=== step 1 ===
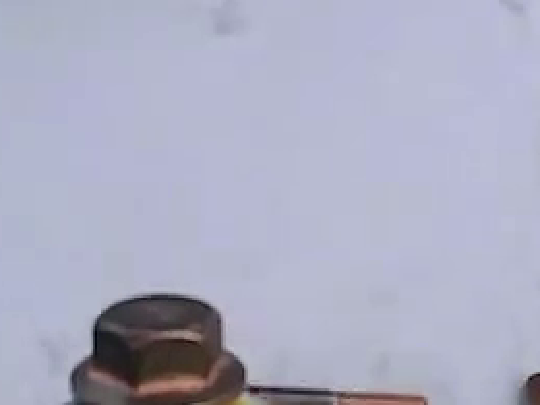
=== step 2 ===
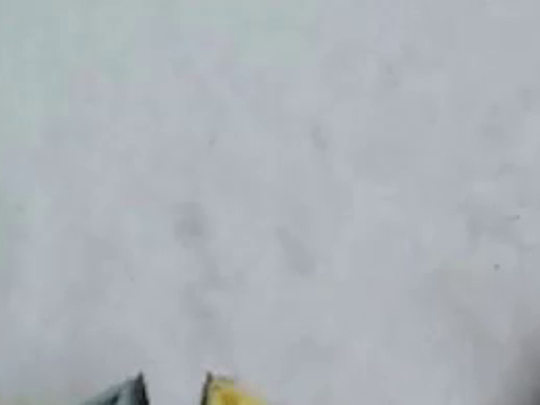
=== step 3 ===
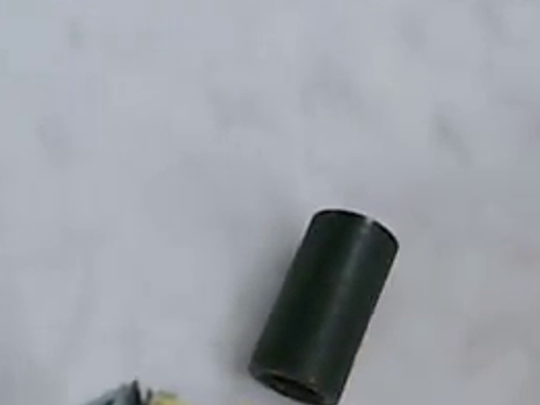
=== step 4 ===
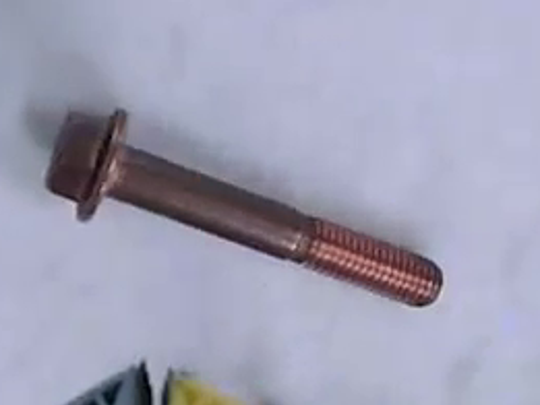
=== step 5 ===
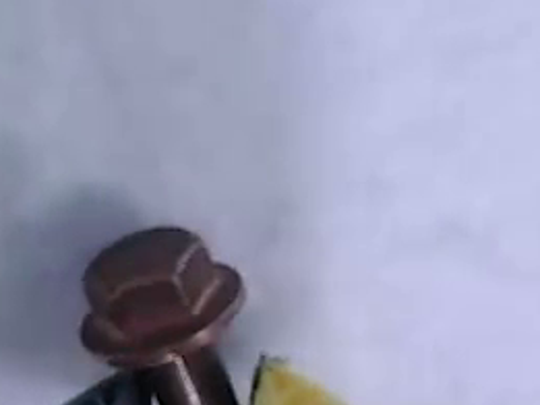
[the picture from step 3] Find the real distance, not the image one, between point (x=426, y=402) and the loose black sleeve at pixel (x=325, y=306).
2.8 centimetres
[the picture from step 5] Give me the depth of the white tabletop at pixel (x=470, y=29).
12.9 centimetres
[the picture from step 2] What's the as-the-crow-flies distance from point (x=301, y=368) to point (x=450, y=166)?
5.6 centimetres
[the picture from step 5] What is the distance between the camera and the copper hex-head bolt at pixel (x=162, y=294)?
10.9 centimetres
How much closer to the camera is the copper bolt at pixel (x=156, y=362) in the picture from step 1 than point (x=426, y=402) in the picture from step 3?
5.9 centimetres
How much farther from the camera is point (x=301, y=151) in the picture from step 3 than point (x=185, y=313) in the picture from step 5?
7.8 centimetres
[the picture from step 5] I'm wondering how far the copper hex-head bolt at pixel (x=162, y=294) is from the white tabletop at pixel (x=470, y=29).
5.6 centimetres
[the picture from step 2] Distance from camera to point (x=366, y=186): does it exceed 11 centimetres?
yes
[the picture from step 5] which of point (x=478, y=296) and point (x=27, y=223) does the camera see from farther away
point (x=478, y=296)
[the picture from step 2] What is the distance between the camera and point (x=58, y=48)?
23.2 centimetres
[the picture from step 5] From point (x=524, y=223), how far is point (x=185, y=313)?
5.6 centimetres
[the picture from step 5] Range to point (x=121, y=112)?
11.6 centimetres
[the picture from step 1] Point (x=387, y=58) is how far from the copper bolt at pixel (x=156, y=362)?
27.4 centimetres
